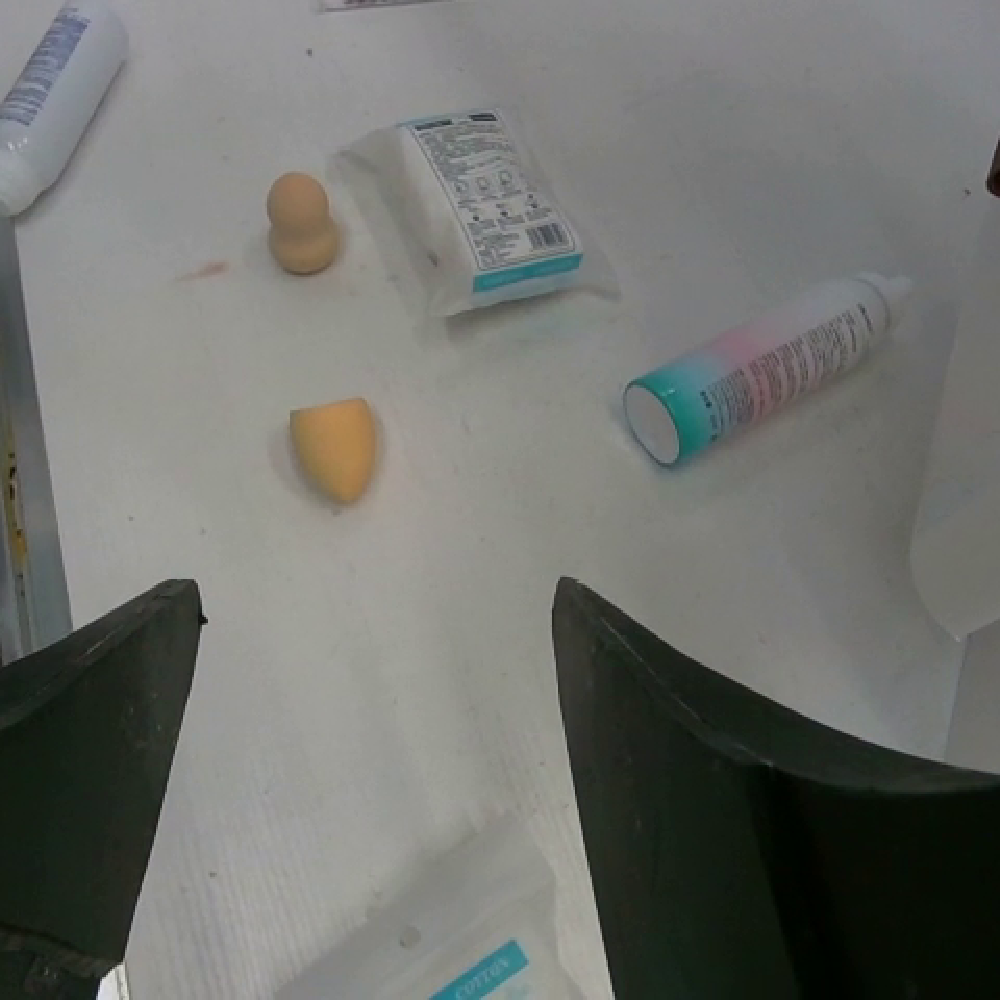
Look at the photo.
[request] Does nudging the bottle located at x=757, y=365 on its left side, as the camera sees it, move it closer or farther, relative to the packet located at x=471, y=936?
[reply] farther
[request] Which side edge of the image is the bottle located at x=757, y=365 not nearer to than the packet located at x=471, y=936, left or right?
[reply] left
